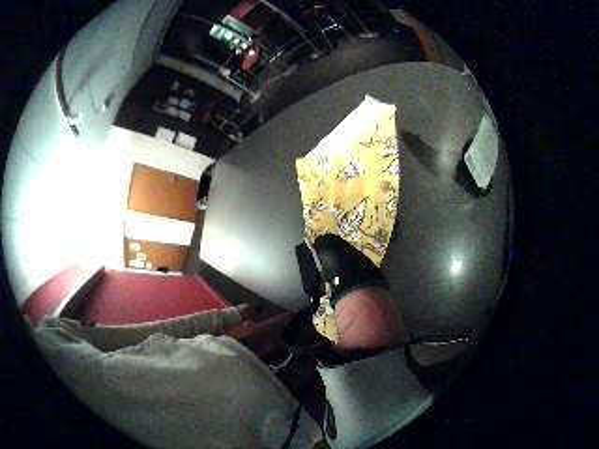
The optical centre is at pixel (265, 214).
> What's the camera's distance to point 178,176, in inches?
approximately 112.9 in
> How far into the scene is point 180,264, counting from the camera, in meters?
approximately 3.679 m
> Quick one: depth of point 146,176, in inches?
approximately 97.5 in
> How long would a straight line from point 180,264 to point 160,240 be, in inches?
approximately 38.9 in
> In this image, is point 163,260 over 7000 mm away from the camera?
no
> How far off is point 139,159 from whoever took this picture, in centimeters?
approximately 223.1 cm
